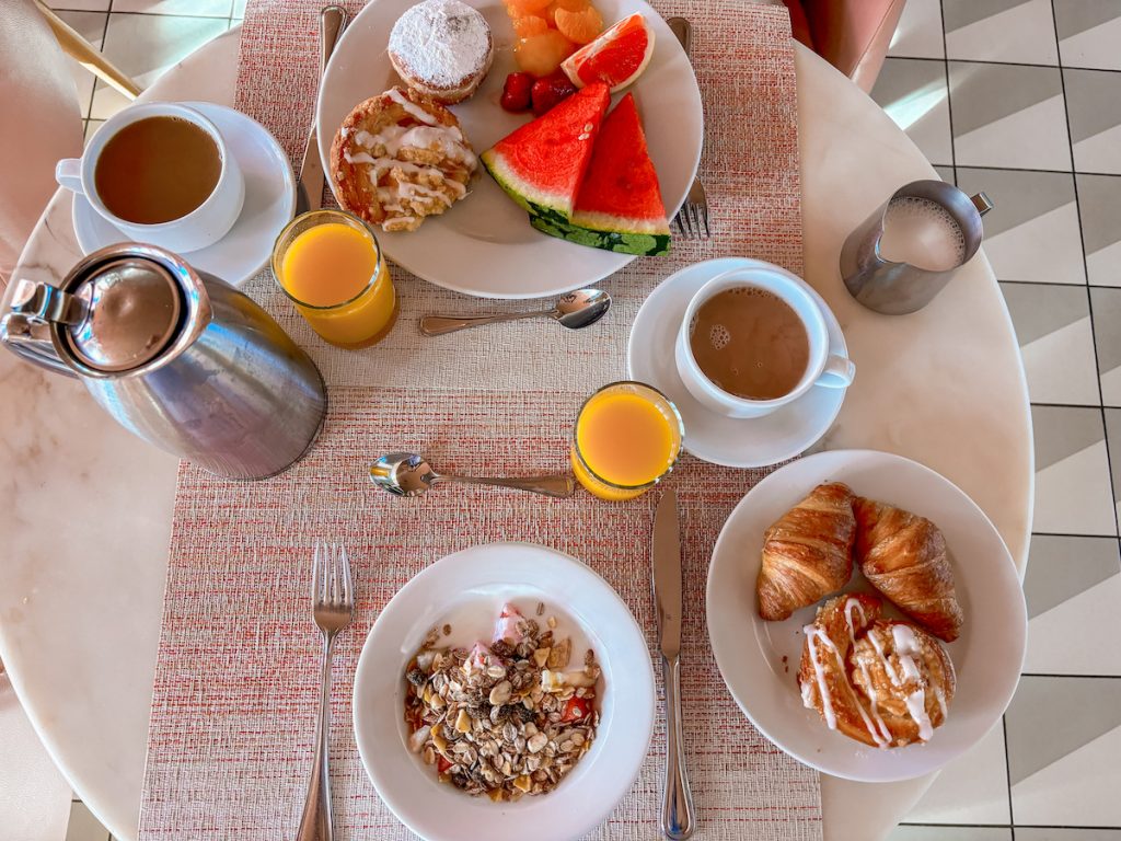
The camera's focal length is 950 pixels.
Q: Estimate how far from the lens the silver fork at (695,193) is.
(A) 6950 mm
(B) 692 mm
(C) 1493 mm
(D) 3221 mm
A: (B) 692 mm
Q: Could you work out the distance between the white ceramic plate at (785,641) and the white saucer at (253,212)?
(A) 206 mm
(B) 451 mm
A: (B) 451 mm
Q: How far is the white plate with croissant at (867,615) away from the point at (66,517)?
(A) 519 mm
(B) 737 mm
A: (A) 519 mm
Q: the cup of coffee with milk at (160,176) further than 1500 mm from cam
(A) No
(B) Yes
A: (A) No
